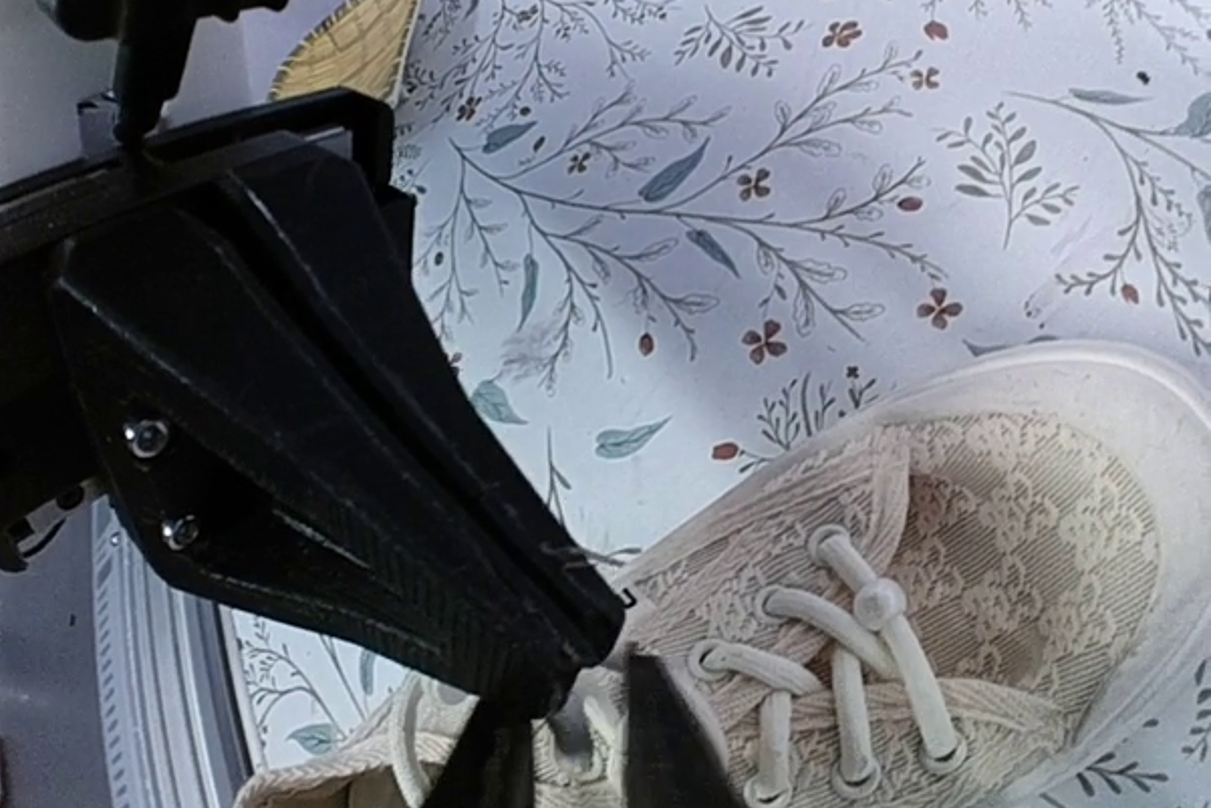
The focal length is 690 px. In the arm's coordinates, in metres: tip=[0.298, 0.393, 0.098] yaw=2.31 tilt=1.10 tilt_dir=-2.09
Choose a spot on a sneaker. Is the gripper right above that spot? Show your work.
Sneaker: pixel (845, 637)
Where the gripper would land: (579, 684)
Error right in the picture ≈ 0.034 m
Error up in the picture ≈ 0.006 m
Picture right, in the arm's axes = (cos(yaw), sin(yaw)) = (cos(2.31), sin(2.31)) = (-0.674, 0.739)
Picture up, in the arm's axes = (-sin(yaw), cos(yaw)) = (-0.739, -0.674)
Move = error right × picture right + error up × picture up = 0.034 × (-0.674, 0.739) + 0.006 × (-0.739, -0.674) = (-0.027, 0.021) m
New position = tip + move = (0.298, 0.393) + (-0.027, 0.021) = (0.271, 0.414) m
Distance to move = √((-0.027)² + 0.021²) = 0.034 m
Lined up (within 0.02 m)? 0.034 ≥ 0.02, so no
